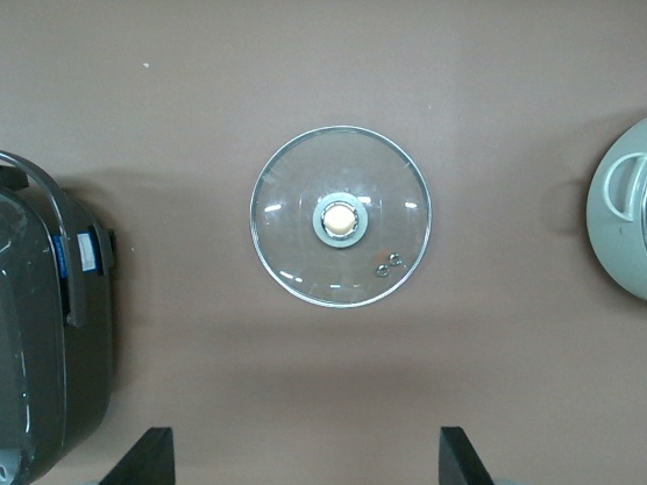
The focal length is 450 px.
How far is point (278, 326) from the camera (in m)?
0.619
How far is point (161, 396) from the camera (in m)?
0.637
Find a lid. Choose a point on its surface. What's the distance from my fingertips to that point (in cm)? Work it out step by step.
Where the fingertips would meet: pixel (308, 437), depth ~ 16.4 cm
Lid: pixel (299, 251), depth ~ 60.7 cm
Forward = object depth - fingertip depth = 60.7 - 16.4 = 44.3 cm
Right of the fingertips ~ -3.9 cm
Down from the fingertips ~ -8.2 cm
Total distance = sqrt(forward**2 + right**2 + down**2) = sqrt(44.3**2 + (-3.9)**2 + (-8.2)**2) = 45.2 cm
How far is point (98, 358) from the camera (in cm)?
55.2
